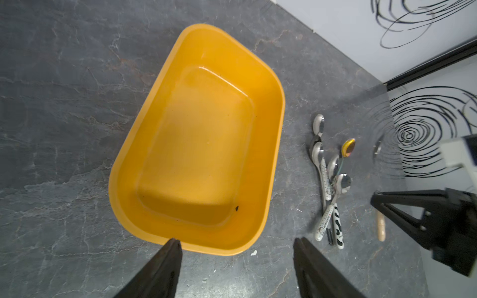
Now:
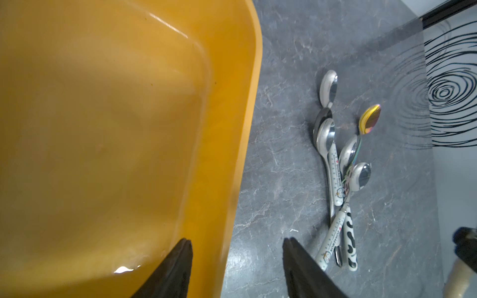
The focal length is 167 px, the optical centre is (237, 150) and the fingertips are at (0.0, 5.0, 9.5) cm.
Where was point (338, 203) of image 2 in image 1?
[328, 198]
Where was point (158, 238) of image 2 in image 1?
[228, 192]
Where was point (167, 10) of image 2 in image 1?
[237, 82]
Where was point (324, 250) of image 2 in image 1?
[319, 226]
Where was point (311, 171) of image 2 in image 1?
[309, 174]
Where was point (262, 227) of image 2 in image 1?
[279, 202]
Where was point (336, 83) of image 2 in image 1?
[323, 122]
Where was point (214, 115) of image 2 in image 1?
[258, 131]
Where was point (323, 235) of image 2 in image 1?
[318, 218]
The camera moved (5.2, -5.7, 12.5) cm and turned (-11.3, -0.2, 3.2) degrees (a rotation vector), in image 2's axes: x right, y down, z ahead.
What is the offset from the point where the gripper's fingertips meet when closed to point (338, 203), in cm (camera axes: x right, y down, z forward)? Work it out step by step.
Same point in image 1: (328, 198)
Lens distortion: small
Corrected for the turn = (328, 198) rotated by (11.3, 0.2, -3.2) degrees = (327, 159)
Parallax in y = 159 − 203 = -44 px
Pixels from centre = 159 − 150 = 9 px
Depth = (focal length × move down − pixels from centre × move ahead) ÷ parallax = (167 × (-5.7) − 9 × 12.5) ÷ (-44) = (-951.9 − 112.5) ÷ (-44) = -1064.4 ÷ (-44) = 24.2 cm
Right of the camera ≈ 14.8 cm
Down from the camera ≈ 7.2 cm
From the fingertips = (right, down, depth) − fingertips = (14.8, 7.2, 24.2) − (0.0, 5.0, 9.5) = (14.8, 2.2, 14.7) cm
Between the fingers? no
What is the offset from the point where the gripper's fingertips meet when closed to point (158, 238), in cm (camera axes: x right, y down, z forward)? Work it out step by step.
Same point in image 1: (228, 192)
Lens distortion: small
Corrected for the turn = (228, 192) rotated by (11.3, 0.2, -3.2) degrees = (230, 159)
Parallax in y = 159 − 238 = -79 px
Pixels from centre = 159 − 150 = 9 px
Depth = (focal length × move down − pixels from centre × move ahead) ÷ parallax = (167 × (-5.7) − 9 × 12.5) ÷ (-79) = (-951.9 − 112.5) ÷ (-79) = -1064.4 ÷ (-79) = 13.5 cm
Right of the camera ≈ -6.3 cm
Down from the camera ≈ 6.6 cm
From the fingertips = (right, down, depth) − fingertips = (-6.3, 6.6, 13.5) − (0.0, 5.0, 9.5) = (-6.3, 1.6, 4.0) cm
Between the fingers? no
